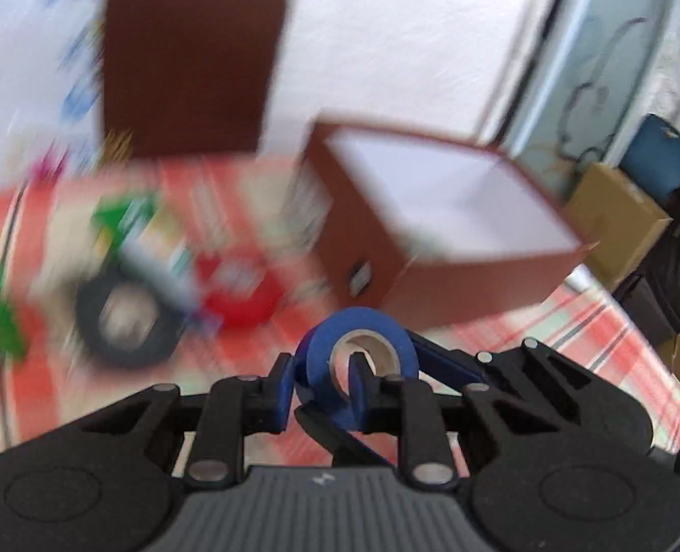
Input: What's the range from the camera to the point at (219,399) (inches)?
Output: 3.4 inches.
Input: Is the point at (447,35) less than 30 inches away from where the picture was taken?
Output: Yes.
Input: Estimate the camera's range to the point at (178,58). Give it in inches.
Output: 12.9 inches.
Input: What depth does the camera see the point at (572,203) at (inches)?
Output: 44.4 inches.
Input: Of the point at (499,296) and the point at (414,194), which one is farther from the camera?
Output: The point at (414,194).
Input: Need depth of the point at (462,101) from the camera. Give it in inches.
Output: 25.2 inches.
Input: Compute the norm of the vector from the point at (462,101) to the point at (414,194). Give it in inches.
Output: 12.7 inches.
